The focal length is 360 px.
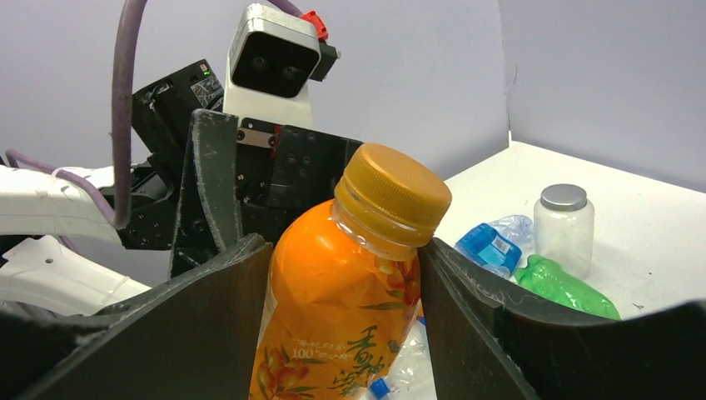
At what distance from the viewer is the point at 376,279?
0.404 feet

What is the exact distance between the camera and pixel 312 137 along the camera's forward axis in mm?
218

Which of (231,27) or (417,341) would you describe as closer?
(417,341)

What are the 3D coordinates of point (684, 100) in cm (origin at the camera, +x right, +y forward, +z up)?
(52.2, 55.7, 15.5)

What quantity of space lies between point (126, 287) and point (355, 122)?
493 mm

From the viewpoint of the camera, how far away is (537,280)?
1.517 ft

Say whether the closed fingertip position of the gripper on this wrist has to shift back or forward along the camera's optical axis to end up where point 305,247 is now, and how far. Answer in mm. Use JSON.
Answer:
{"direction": "back", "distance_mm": 23}

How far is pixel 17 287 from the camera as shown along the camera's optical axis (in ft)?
1.229

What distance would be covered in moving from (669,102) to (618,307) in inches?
14.38

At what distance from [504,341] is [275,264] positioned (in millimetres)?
85

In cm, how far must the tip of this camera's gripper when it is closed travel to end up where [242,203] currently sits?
8.5

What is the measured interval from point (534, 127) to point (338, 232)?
86.0cm

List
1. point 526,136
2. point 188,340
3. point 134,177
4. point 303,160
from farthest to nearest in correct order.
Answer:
1. point 526,136
2. point 134,177
3. point 303,160
4. point 188,340

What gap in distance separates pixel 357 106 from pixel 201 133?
1.894ft

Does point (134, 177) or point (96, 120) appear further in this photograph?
point (96, 120)

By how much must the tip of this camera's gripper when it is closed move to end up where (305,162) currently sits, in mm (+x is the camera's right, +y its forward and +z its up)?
(-24, 70, 40)

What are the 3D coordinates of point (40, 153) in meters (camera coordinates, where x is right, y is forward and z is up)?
(-0.468, 0.538, 0.069)

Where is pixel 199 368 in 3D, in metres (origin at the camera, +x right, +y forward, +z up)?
(-0.033, 0.079, -0.037)

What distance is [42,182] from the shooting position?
1.048ft

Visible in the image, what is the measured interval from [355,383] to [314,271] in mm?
49

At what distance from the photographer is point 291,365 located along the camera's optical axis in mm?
130

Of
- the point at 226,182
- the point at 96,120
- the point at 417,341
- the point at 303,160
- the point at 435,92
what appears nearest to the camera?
the point at 226,182

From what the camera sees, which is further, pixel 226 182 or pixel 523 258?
pixel 523 258

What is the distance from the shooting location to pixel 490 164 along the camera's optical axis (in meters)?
0.841

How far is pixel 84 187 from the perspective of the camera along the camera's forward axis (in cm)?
30.8

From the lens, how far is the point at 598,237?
22.02 inches

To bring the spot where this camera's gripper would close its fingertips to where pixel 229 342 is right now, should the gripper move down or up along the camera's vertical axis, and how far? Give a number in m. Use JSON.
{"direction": "down", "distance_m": 0.021}
